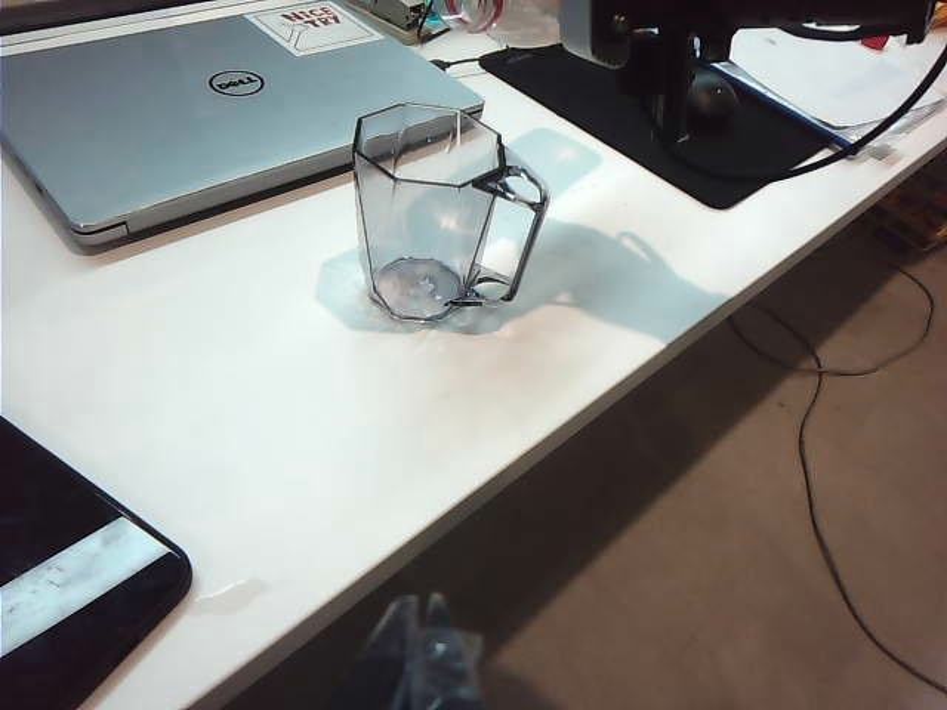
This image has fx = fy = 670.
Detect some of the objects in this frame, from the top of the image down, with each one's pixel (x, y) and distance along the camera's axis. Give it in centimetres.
- white paper sheet: [836, 83]; 72.3 cm
- silver Dell laptop: [129, 135]; 45.5 cm
- black mouse pad: [758, 138]; 61.7 cm
- clear glass mug: [429, 179]; 40.1 cm
- black tablet: [83, 579]; 27.1 cm

